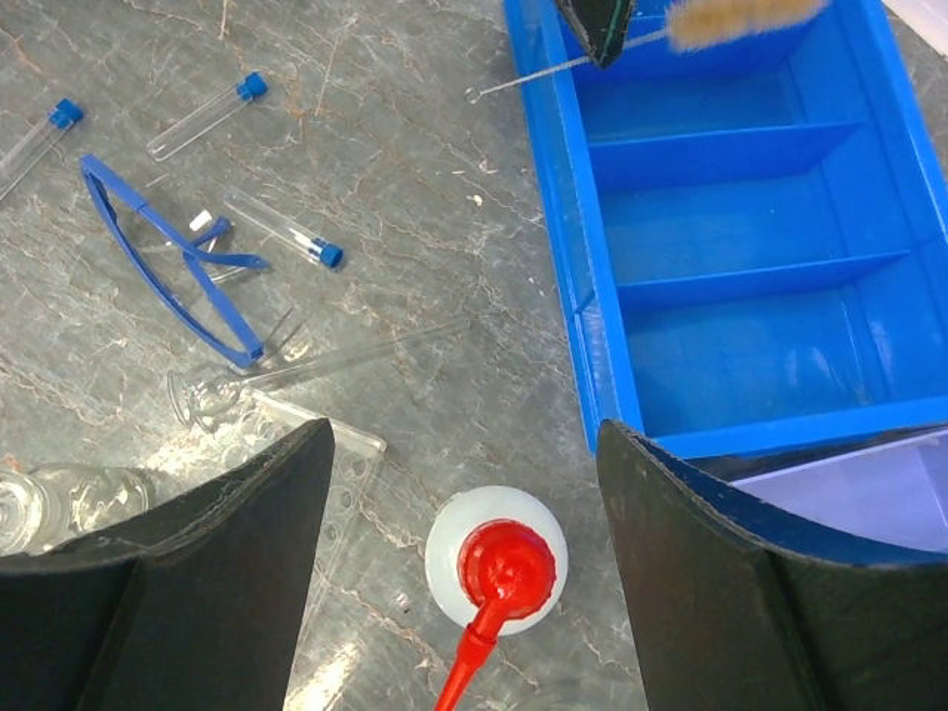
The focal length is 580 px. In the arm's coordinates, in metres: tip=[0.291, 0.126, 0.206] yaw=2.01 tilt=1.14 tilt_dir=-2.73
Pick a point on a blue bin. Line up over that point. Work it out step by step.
Blue bin: pixel (745, 199)
Going straight down, the gripper lands at: (441, 482)
Offset right in the image ≈ 0.200 m
Offset up in the image ≈ 0.182 m
Image right, in the arm's axes = (cos(yaw), sin(yaw)) = (cos(2.01), sin(2.01)) = (-0.425, 0.905)
Image up, in the arm's axes = (-sin(yaw), cos(yaw)) = (-0.905, -0.425)
Move = offset right × image right + offset up × image up = 0.200 × (-0.425, 0.905) + 0.182 × (-0.905, -0.425) = (-0.250, 0.104) m
Target = tip + move = (0.291, 0.126) + (-0.250, 0.104) = (0.041, 0.230) m
Length of the move = √((-0.250)² + 0.104²) = 0.271 m
Lined up already (within 0.02 m)? 0.271 ≥ 0.02, so no
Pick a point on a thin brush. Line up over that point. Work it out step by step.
Thin brush: pixel (696, 22)
Going straight down, the gripper lands at: (441, 482)
Offset right in the image ≈ 0.122 m
Offset up in the image ≈ 0.217 m
Image right, in the arm's axes = (cos(yaw), sin(yaw)) = (cos(2.01), sin(2.01)) = (-0.425, 0.905)
Image up, in the arm's axes = (-sin(yaw), cos(yaw)) = (-0.905, -0.425)
Move = offset right × image right + offset up × image up = 0.122 × (-0.425, 0.905) + 0.217 × (-0.905, -0.425) = (-0.248, 0.018) m
Target = tip + move = (0.291, 0.126) + (-0.248, 0.018) = (0.043, 0.144) m
Length of the move = √((-0.248)² + 0.018²) = 0.249 m
Lined up already (within 0.02 m)? 0.249 ≥ 0.02, so no
